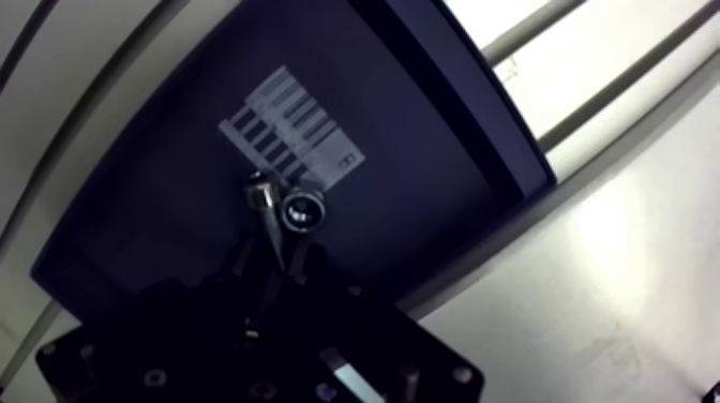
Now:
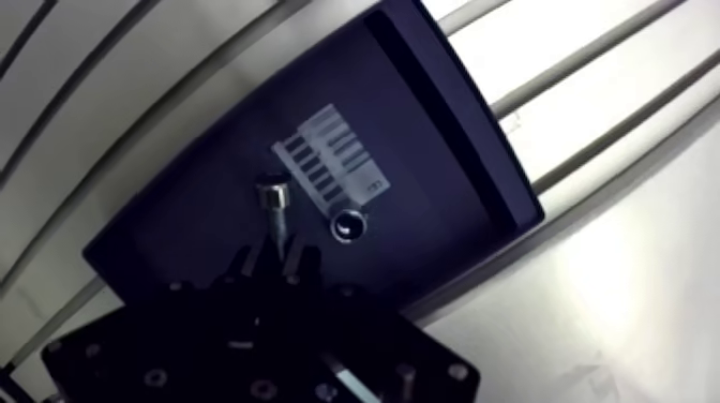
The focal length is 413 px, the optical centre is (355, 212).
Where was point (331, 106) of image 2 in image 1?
[283, 69]
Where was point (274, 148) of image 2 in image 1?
[221, 127]
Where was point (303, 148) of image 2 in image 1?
[255, 123]
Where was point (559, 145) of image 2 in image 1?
[566, 94]
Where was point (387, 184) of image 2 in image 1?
[361, 157]
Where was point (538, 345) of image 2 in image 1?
[552, 323]
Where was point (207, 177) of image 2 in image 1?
[150, 171]
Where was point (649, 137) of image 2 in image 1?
[665, 81]
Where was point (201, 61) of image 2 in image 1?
[129, 37]
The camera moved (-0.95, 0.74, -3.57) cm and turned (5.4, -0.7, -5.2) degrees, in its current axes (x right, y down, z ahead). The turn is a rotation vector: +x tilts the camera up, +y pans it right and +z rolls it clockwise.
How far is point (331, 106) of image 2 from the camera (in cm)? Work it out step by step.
Same point in image 1: (283, 69)
Lens distortion: too large to triangulate
Estimated depth ~ 18.7 cm
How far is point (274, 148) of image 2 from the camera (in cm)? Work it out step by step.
Same point in image 1: (221, 127)
Lens distortion: too large to triangulate
Estimated depth ~ 19.4 cm
